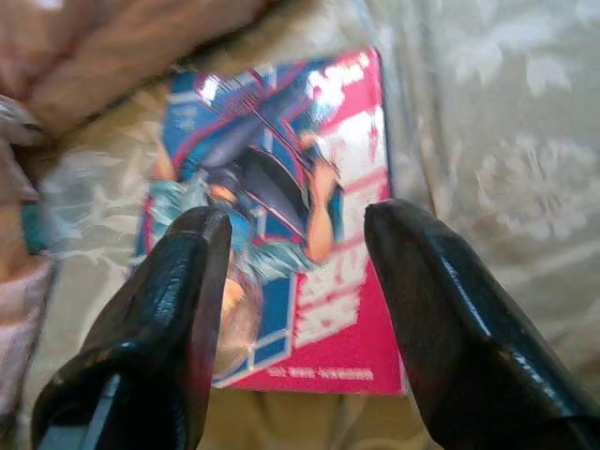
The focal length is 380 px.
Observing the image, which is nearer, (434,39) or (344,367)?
(344,367)

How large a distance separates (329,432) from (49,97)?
0.30m

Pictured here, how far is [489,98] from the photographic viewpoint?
0.716 ft

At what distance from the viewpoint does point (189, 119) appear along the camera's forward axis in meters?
0.26

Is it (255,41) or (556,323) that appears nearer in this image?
(556,323)

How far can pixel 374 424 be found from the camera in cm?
17.2

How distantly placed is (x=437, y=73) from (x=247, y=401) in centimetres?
22.1

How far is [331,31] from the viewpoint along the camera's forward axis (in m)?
0.27

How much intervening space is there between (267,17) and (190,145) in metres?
0.13

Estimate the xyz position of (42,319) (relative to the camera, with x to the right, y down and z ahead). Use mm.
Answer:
(-152, 59, 225)

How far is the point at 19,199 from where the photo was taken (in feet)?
0.75

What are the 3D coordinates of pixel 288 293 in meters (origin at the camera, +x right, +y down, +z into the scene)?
(-0.004, 0.036, 0.188)

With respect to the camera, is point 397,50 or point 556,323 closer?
point 556,323

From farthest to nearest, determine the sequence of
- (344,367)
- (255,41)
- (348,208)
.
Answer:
(255,41), (348,208), (344,367)

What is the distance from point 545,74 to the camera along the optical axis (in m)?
0.22

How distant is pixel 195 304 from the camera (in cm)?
6.2

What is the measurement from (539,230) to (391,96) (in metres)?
0.12

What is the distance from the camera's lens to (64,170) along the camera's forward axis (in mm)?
278

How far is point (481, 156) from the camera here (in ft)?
0.67

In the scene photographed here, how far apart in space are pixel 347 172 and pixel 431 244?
0.14 m

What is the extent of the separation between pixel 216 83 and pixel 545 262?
0.754 feet

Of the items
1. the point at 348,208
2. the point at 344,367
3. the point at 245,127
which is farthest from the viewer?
the point at 245,127

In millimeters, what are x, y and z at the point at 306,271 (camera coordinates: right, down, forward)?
(5, 25, 191)
